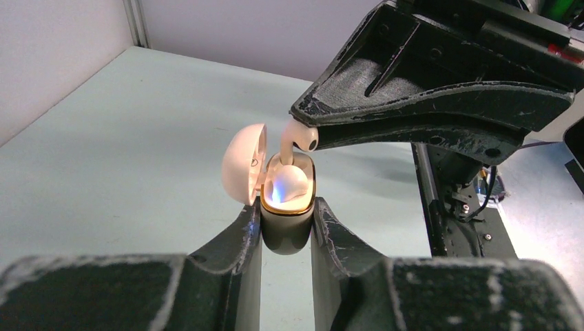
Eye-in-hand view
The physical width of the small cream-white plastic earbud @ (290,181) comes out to 1.4 centimetres.
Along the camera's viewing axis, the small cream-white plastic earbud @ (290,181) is 12.1 centimetres out.
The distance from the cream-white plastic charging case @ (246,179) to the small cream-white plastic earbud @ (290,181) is 1.8 centimetres.
